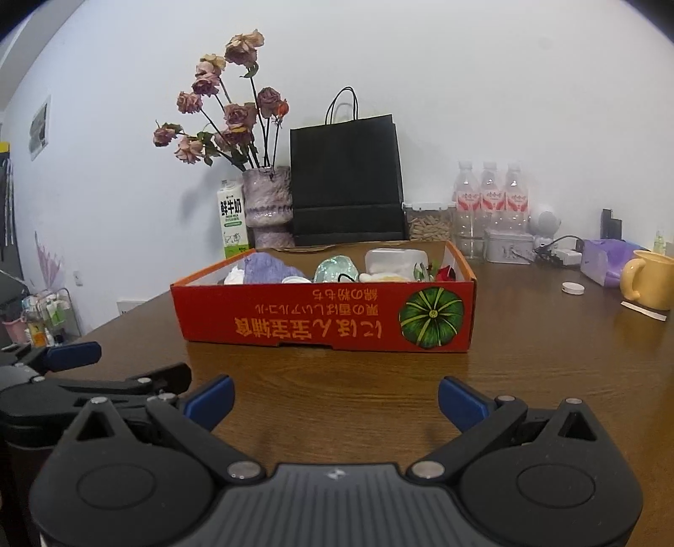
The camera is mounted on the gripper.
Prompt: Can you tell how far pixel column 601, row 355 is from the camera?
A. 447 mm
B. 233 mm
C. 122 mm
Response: B. 233 mm

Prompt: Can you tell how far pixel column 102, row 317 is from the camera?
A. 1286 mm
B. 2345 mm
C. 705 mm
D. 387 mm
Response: A. 1286 mm

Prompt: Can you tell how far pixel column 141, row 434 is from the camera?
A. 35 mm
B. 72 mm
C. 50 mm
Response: B. 72 mm

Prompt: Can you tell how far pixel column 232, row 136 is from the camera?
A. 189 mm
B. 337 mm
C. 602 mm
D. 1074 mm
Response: C. 602 mm

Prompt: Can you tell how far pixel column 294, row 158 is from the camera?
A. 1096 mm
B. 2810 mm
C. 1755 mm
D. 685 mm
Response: D. 685 mm

